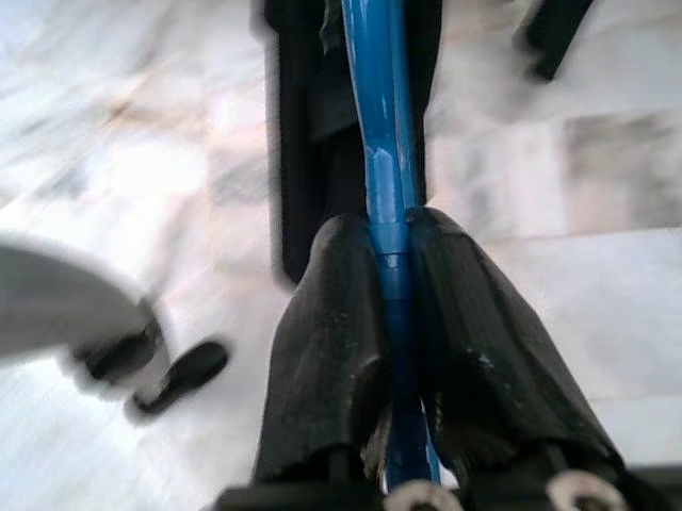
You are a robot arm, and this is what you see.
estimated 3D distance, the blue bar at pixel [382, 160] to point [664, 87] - 105.9 cm
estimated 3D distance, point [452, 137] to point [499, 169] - 11.6 cm
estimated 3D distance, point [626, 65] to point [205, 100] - 90.8 cm
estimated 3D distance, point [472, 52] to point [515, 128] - 21.6 cm
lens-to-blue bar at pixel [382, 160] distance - 9.5 cm
